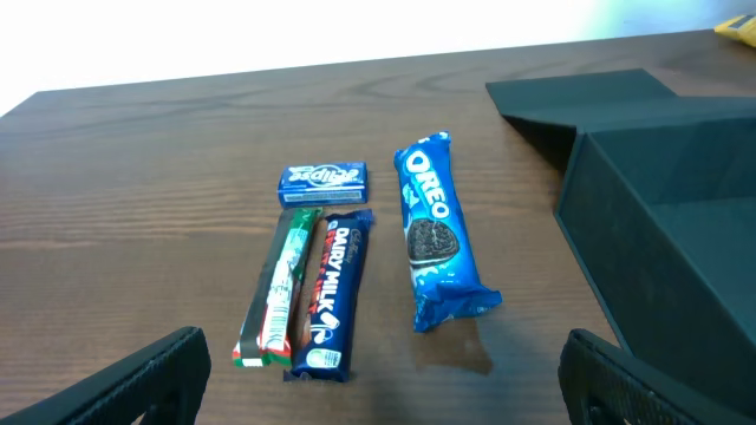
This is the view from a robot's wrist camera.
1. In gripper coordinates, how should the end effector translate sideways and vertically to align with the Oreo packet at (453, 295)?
The in-plane displacement from the gripper axis to the Oreo packet at (453, 295) amounts to 4.3 centimeters to the right and 7.3 centimeters down.
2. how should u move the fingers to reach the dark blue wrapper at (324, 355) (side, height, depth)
Estimate: 3.3 centimeters to the left, 10.2 centimeters down and 9.5 centimeters forward.
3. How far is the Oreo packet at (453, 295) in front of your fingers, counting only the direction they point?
Something like 11.4 centimeters.
